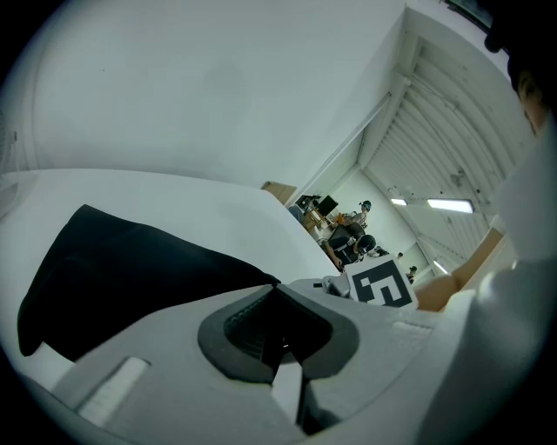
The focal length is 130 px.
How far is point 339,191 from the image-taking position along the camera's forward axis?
12.448 feet

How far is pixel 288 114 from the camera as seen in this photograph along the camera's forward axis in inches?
20.77

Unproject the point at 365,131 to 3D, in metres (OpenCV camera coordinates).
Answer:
(1.692, -1.713, 1.977)

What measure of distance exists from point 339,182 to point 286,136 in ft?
11.89

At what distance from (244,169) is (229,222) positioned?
0.44 m

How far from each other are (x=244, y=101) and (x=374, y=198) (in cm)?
448.9

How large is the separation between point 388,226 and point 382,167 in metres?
1.83

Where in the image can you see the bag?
[131, 278]

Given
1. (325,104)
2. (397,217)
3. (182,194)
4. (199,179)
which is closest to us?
(182,194)

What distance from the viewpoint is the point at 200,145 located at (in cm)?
38.9

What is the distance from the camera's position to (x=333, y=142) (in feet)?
3.59

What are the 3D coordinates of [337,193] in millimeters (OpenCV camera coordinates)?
(1847, -829, 3814)

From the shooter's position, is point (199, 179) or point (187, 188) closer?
point (187, 188)

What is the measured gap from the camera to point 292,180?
3.850ft

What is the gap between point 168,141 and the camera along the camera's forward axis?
29.3 cm

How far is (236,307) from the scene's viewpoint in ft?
0.24

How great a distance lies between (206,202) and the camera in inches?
12.67

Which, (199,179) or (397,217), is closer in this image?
(199,179)
